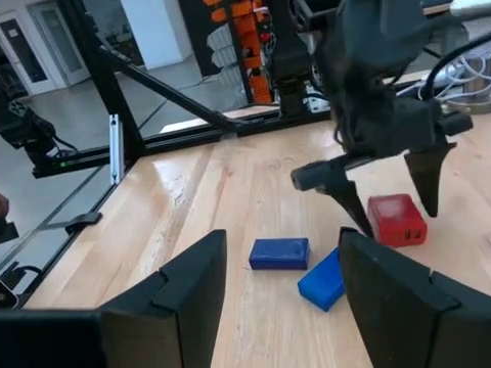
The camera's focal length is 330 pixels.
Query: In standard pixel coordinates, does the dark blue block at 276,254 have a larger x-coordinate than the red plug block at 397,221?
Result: no
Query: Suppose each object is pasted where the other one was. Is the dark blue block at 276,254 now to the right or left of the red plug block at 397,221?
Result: right
